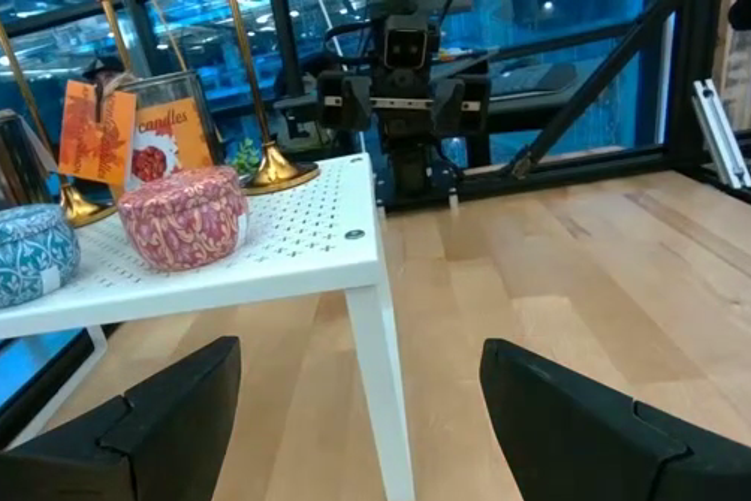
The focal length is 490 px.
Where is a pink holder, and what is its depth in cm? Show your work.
Pixel: (184, 211)
Edge pixels: (130, 240), (246, 199)
Size in the image = sqrt((246 - 130)**2 + (240 - 199)**2) = 123 px
True size ~ 6.0 cm
Depth = focal length * true size / size in the image = 490 * 6.0 / 123 = 23.9 cm
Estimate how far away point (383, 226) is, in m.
0.709
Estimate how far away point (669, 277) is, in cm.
43.6
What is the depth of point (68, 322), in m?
0.229
